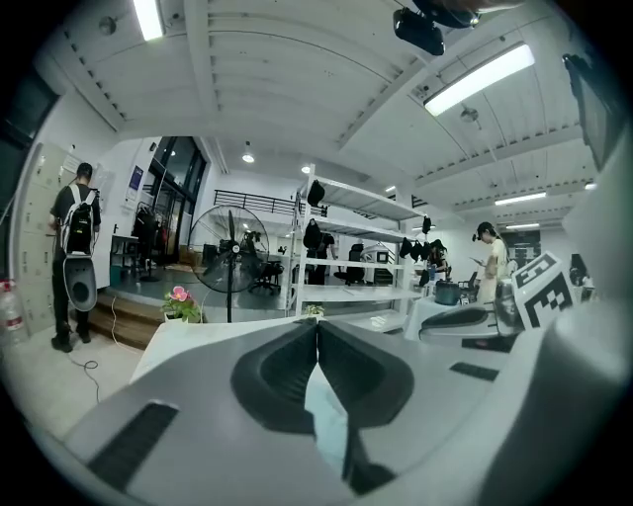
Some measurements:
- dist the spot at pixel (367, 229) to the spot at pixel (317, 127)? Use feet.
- It's about 5.4 ft.
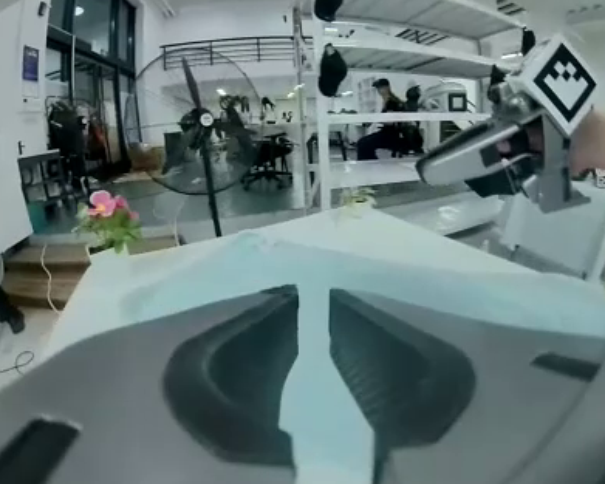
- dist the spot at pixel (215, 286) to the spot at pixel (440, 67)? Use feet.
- It's about 6.8 ft.
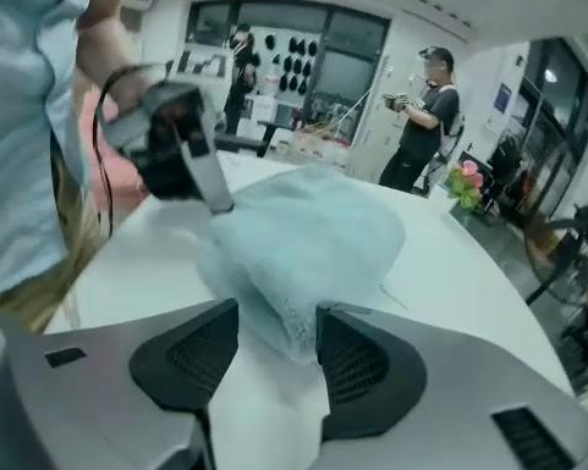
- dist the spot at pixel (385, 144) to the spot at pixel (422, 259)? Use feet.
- It's about 8.3 ft.
